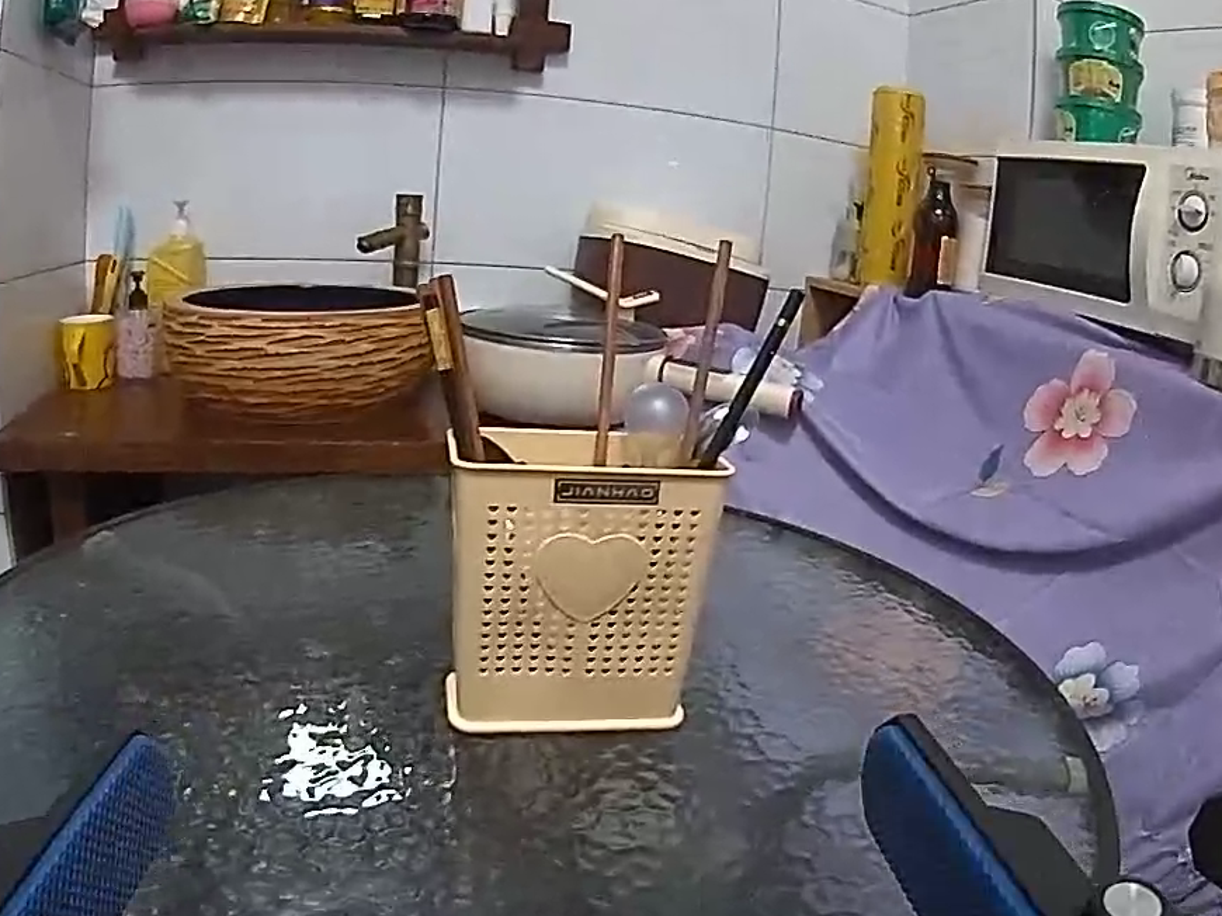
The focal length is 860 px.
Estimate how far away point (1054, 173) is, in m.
0.995
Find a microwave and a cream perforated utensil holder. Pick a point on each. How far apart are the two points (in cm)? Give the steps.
Microwave: pixel (1099, 232), depth ≈ 91.8 cm
Cream perforated utensil holder: pixel (586, 583), depth ≈ 43.6 cm
Offset in the image plane ≈ 82.4 cm
Depth offset = 91.8 − 43.6 = 48.2 cm
Total distance = √(offset in the image plane² + depth offset²) = √(82.4² + 48.2²) = 95.5 cm
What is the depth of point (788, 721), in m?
0.488
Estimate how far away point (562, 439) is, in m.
0.481
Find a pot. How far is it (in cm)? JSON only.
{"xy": [565, 365], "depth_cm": 102.4}
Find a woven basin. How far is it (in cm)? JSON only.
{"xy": [298, 351], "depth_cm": 98.0}
